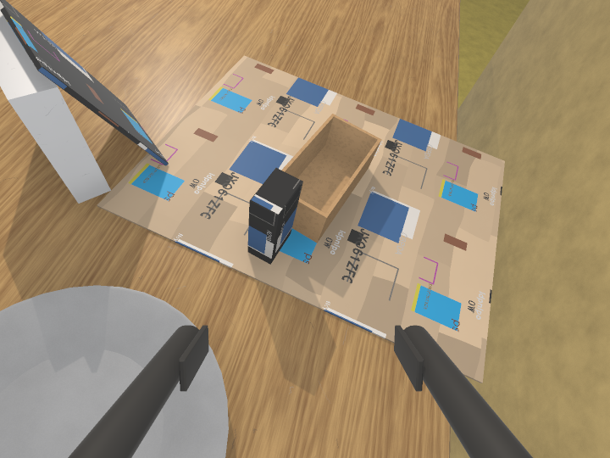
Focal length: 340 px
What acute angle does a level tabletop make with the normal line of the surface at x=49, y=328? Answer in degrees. 70°
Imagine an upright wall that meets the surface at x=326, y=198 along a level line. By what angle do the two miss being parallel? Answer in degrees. 90°
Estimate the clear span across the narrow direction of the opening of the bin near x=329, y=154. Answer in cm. 5.6 cm
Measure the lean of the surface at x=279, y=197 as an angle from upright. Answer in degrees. 90°
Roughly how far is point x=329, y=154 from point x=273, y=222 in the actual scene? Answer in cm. 17.6 cm
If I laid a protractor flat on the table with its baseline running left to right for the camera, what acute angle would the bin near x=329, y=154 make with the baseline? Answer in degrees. 59°
